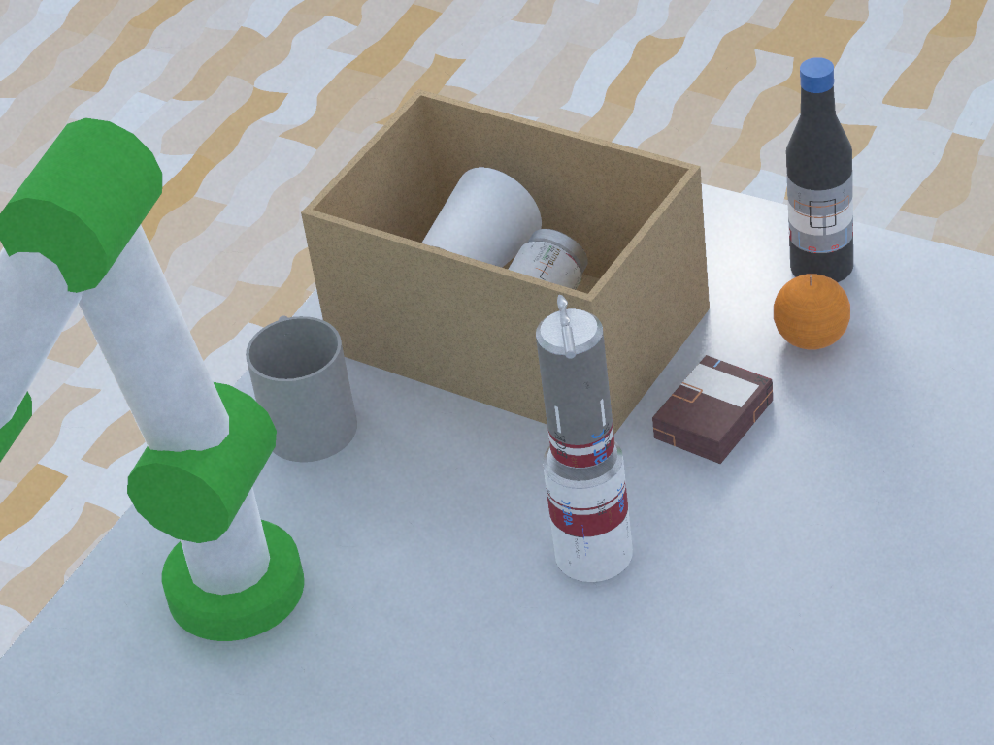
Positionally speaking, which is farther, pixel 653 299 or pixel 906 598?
pixel 653 299

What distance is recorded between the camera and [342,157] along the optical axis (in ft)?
12.426

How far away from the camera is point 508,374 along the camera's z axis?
2.250m

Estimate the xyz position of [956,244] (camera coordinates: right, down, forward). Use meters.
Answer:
(0.639, -0.177, 3.490)

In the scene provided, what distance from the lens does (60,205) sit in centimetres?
182.3

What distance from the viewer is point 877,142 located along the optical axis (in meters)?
3.677

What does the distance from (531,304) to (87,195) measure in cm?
47.3

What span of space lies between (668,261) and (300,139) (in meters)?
1.674

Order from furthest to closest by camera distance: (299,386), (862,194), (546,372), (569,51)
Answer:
(569,51), (862,194), (299,386), (546,372)

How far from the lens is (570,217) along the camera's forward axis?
2368 millimetres

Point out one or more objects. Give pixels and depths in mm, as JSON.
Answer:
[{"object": "can", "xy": [589, 517], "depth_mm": 2060}, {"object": "cup", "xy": [485, 217], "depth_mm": 2297}]

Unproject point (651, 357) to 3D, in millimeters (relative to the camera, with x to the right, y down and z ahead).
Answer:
(140, -14, 2272)

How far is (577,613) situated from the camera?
82.50 inches

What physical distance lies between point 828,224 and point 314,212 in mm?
474

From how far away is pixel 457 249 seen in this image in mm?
2277

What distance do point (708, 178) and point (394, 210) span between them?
133.8 centimetres

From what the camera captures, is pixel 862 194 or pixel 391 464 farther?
pixel 862 194

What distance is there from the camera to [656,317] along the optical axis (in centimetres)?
225.5
